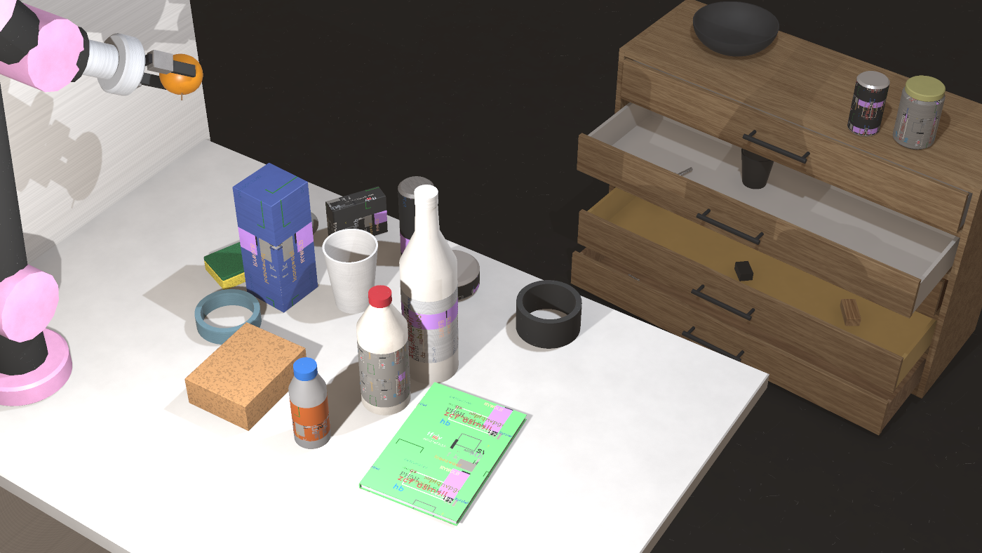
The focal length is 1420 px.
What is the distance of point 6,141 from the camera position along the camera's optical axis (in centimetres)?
173.8

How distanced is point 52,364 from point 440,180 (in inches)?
77.02

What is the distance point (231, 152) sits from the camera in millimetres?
2371

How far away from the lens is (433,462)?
183.3cm

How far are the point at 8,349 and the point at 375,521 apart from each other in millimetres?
549

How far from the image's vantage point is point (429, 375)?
1.945 meters

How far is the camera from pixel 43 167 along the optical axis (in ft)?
6.886

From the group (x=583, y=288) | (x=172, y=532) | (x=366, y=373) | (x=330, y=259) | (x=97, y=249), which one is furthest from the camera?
(x=583, y=288)

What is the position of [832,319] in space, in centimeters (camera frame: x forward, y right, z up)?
(318.5, 76.3, -9.6)

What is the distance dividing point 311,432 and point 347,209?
1.407 ft

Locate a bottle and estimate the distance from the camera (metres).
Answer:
(309, 405), 1.811 metres

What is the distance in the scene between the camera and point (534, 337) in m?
2.004

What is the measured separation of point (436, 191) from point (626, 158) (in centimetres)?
138.3

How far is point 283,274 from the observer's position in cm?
202.5

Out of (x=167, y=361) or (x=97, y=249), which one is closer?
(x=167, y=361)

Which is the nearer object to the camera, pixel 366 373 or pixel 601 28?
pixel 366 373

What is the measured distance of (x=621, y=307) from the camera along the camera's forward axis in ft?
11.086

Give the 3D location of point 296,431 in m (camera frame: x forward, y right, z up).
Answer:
(1.852, -0.253, -0.201)
